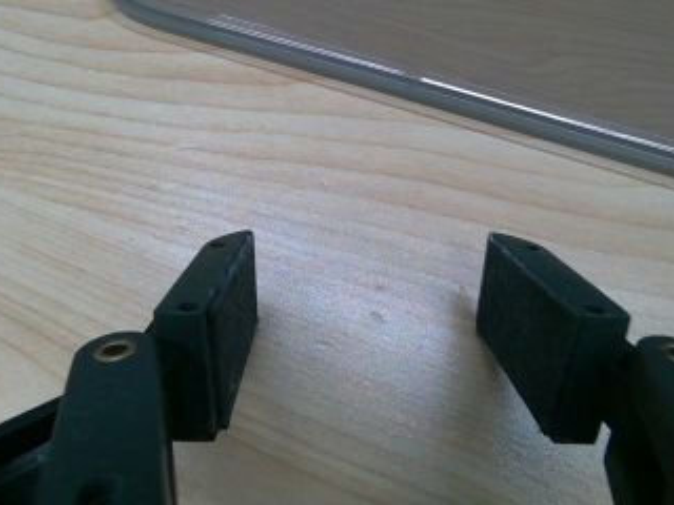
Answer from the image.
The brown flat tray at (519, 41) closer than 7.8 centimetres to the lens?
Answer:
no
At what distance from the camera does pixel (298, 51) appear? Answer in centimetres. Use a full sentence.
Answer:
The z-distance from the camera to pixel (298, 51) is 15.2 centimetres.
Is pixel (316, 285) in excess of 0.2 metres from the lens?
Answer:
no
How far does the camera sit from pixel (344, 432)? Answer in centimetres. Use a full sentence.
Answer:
The distance between the lens and pixel (344, 432) is 9.6 centimetres.
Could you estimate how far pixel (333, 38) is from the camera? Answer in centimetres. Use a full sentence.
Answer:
Pixel (333, 38) lies at roughly 15.6 centimetres from the camera.
